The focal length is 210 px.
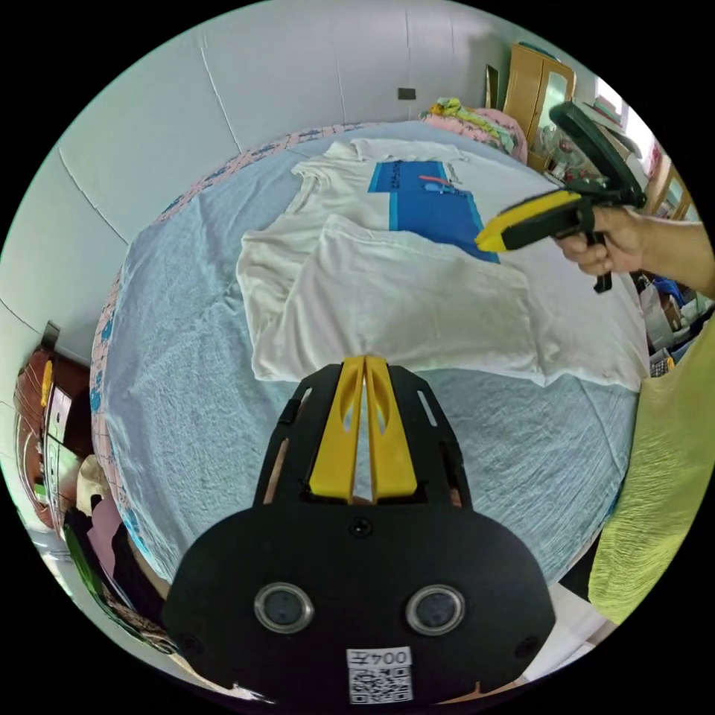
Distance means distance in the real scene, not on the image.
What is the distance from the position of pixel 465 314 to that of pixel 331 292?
126 millimetres

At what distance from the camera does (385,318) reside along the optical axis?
0.18 m

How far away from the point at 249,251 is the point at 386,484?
0.26m

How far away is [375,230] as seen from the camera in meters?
0.21

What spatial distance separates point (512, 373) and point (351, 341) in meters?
0.14

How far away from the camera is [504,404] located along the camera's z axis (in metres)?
0.15

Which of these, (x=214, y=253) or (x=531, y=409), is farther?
(x=214, y=253)

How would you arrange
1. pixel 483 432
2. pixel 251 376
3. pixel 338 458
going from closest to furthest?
pixel 338 458, pixel 483 432, pixel 251 376

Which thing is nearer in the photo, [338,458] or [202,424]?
[338,458]

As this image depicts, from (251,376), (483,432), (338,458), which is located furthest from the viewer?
(251,376)

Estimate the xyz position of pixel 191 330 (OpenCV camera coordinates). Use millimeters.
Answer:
(-201, -40, 200)

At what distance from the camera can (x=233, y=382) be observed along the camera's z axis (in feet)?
0.58

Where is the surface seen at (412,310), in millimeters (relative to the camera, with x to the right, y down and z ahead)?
(47, -48, 180)

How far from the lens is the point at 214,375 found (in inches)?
7.14

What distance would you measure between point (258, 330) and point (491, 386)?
21.7 centimetres

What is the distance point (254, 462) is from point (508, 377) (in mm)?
235

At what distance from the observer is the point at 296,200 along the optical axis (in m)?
0.26

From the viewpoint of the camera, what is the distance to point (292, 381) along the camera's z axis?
17.0 cm

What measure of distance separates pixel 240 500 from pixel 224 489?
19 millimetres

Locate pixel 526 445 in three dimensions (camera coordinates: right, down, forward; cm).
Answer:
(14.6, 7.1, 14.2)

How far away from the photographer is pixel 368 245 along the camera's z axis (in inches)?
8.13

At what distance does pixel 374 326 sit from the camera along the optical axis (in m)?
0.18

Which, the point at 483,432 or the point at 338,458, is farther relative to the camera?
the point at 483,432
